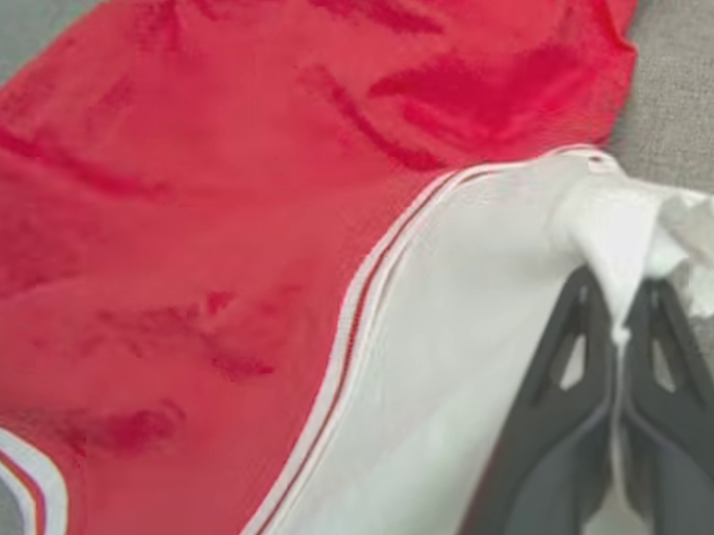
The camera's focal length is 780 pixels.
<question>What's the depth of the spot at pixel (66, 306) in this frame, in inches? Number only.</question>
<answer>10.7</answer>
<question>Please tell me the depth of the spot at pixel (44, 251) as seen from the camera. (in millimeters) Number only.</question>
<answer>309</answer>
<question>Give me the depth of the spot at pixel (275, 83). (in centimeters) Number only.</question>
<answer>31.8</answer>
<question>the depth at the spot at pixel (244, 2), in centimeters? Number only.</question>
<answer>34.1</answer>
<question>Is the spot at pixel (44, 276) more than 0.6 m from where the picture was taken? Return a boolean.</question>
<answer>False</answer>
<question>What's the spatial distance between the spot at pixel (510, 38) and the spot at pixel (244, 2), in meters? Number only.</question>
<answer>0.128</answer>
